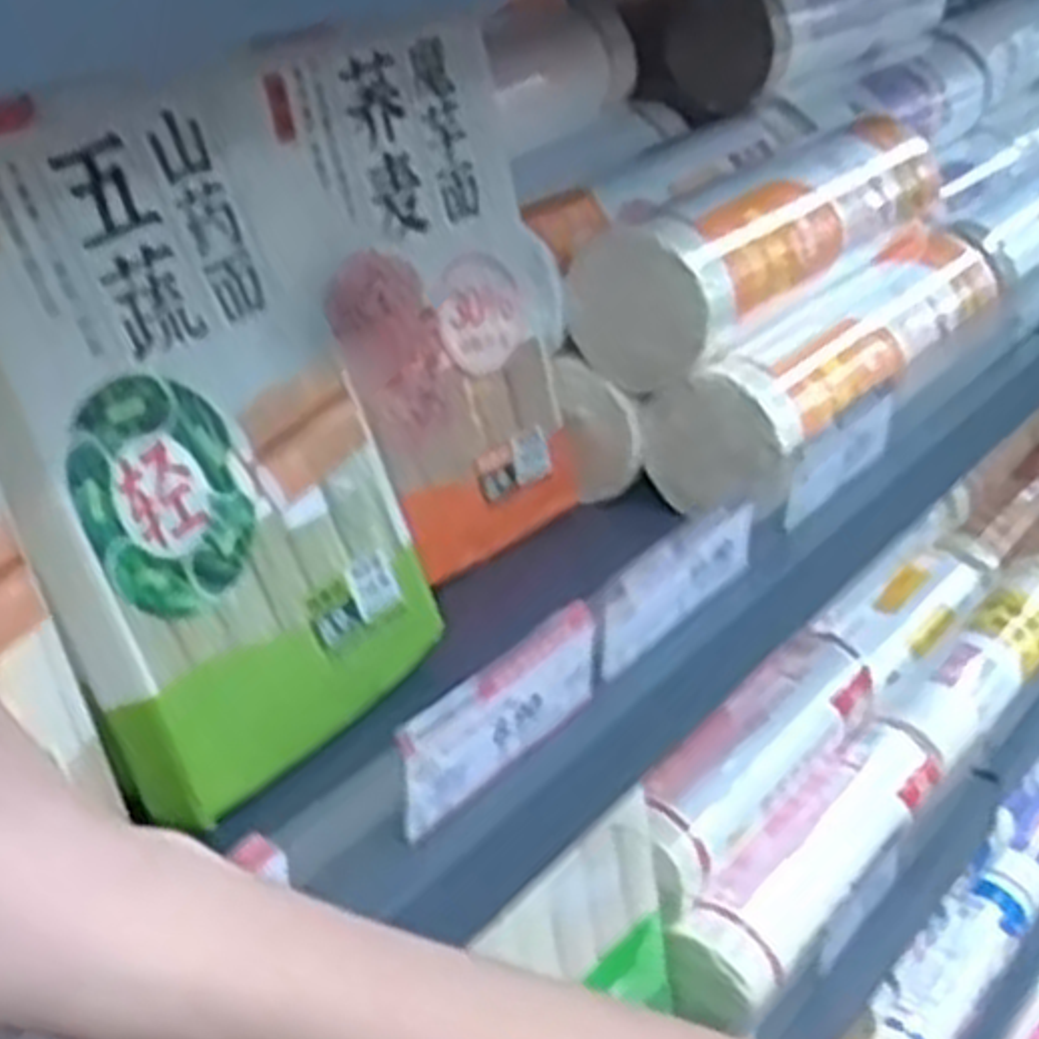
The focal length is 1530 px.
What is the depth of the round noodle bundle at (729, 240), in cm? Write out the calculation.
Edge pixels: (580, 355), (917, 131)
Real span ≈ 18.9 cm
Span in the image = √((917 - 580)² + (355 - 131)²) = 405 px
Distance = focal length × real span / span in the image = 1530 × 18.9 / 405 = 71.4 cm
